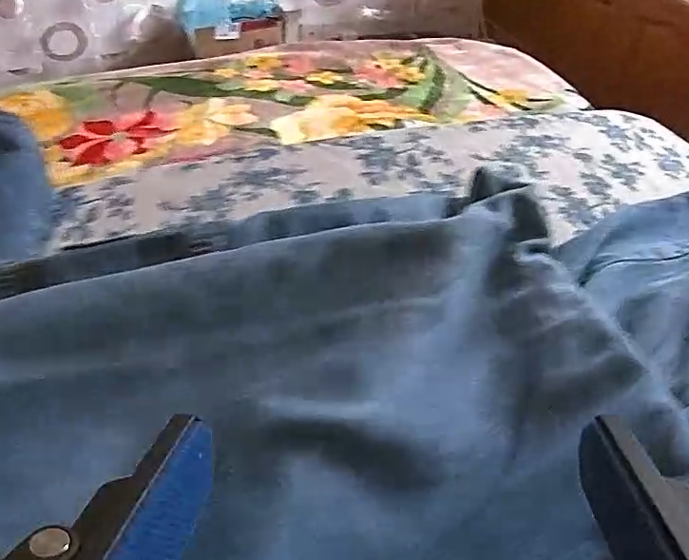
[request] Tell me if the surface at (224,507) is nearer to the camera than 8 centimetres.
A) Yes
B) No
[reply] B
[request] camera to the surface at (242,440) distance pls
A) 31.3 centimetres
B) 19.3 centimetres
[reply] B
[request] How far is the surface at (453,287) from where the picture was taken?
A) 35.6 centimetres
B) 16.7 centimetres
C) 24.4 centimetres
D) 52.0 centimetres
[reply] C
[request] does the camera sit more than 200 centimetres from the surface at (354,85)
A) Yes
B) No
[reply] B
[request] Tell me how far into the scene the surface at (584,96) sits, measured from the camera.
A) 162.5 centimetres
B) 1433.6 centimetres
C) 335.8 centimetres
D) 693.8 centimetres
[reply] A
